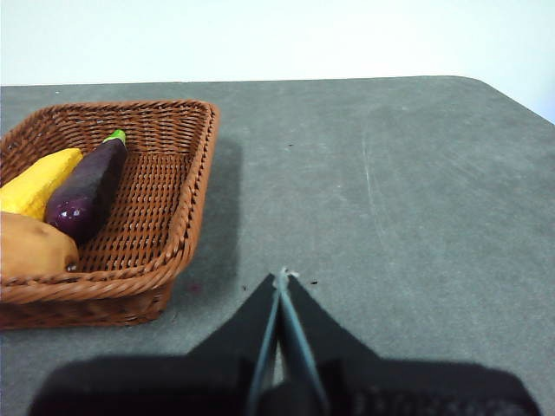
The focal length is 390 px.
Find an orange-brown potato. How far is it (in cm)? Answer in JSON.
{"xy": [29, 248], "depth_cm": 23.4}
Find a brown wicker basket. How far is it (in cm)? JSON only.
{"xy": [131, 226], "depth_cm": 33.8}
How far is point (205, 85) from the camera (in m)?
0.689
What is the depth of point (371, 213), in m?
0.370
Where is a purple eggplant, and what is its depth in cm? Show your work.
Location: (87, 185)
Edge pixels: (72, 172), (112, 201)
Apparent span = sqrt((112 - 72)^2 + (201 - 172)^2) = 49 px
True span ≈ 3.9 cm
Distance = focal length * true span / apparent span = 390 * 3.9 / 49 = 31.0 cm
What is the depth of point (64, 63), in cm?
66.1
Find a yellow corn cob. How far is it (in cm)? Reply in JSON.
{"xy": [37, 182], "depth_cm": 30.7}
